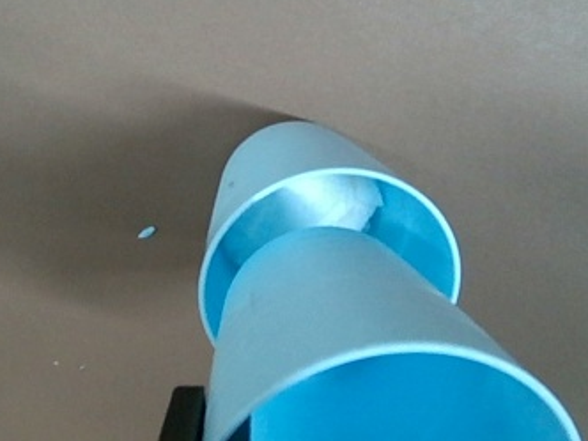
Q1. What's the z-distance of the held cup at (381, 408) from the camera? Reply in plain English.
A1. The depth of the held cup at (381, 408) is 19.7 cm.

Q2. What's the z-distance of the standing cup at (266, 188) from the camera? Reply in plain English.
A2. The depth of the standing cup at (266, 188) is 19.0 cm.

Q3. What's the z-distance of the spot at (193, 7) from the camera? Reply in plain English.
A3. The depth of the spot at (193, 7) is 24.0 cm.

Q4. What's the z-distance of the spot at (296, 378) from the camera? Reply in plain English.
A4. The depth of the spot at (296, 378) is 12.1 cm.

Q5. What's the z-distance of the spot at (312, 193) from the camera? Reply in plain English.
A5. The depth of the spot at (312, 193) is 25.8 cm.

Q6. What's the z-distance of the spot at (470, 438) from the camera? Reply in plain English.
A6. The depth of the spot at (470, 438) is 17.4 cm.

